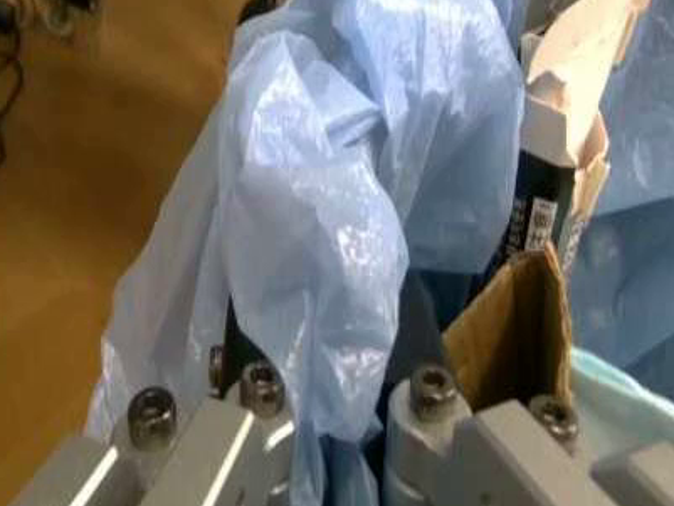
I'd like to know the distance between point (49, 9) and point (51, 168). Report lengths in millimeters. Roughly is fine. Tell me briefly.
About 334mm.

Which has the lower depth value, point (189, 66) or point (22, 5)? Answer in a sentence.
It's point (22, 5).

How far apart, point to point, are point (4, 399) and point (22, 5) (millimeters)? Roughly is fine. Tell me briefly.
About 744mm, straight-line.

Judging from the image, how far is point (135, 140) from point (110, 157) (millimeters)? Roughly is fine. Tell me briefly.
approx 78mm

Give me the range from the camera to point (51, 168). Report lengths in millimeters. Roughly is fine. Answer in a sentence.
I'd say 1005mm.

